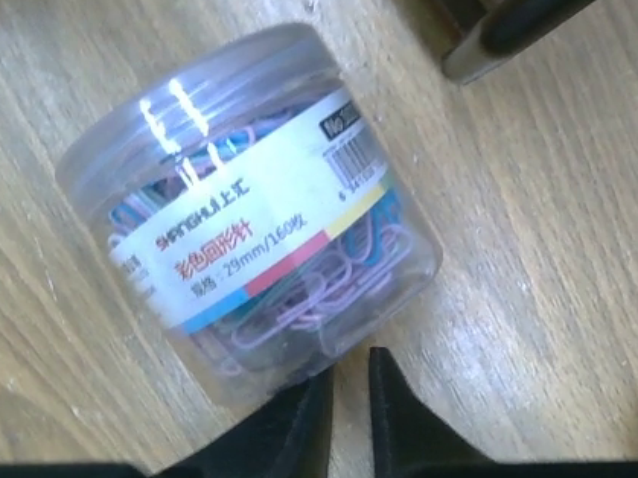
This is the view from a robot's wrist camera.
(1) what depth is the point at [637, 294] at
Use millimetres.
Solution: 159 mm
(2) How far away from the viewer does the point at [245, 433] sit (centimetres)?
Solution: 9.2 cm
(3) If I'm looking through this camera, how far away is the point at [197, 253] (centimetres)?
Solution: 9.9 cm
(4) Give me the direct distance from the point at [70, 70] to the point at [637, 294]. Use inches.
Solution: 6.3 in
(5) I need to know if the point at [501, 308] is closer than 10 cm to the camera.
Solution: no
